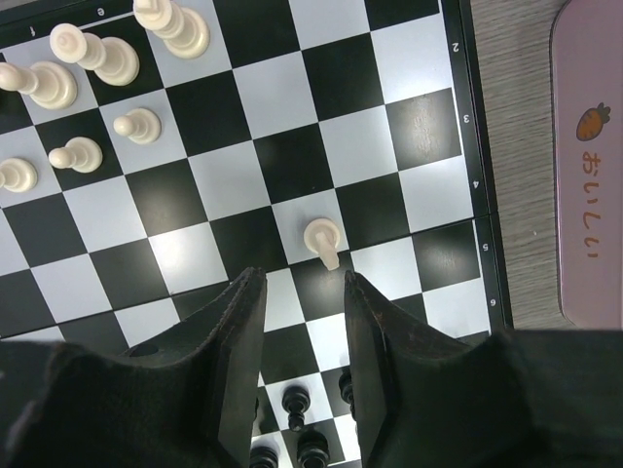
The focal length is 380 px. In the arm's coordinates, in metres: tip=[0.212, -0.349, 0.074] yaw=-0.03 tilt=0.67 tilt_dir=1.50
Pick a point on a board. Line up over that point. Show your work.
Board: at (332, 109)
Where the gripper would land: (301, 254)
Offset right in the image ≈ 0.015 m
Offset up in the image ≈ 0.069 m
Image right, in the arm's axes = (cos(yaw), sin(yaw)) = (cos(-0.03), sin(-0.03)) = (1.000, -0.030)
Image up, in the arm's axes = (-sin(yaw), cos(yaw)) = (0.030, 1.000)
Move = offset right × image right + offset up × image up = 0.015 × (1.000, -0.030) + 0.069 × (0.030, 1.000) = (0.017, 0.069) m
Target = tip + move = (0.212, -0.349) + (0.017, 0.069) = (0.229, -0.280) m
Length of the move = √(0.017² + 0.069²) = 0.071 m
Lined up already (within 0.02 m)? 0.071 ≥ 0.02, so no
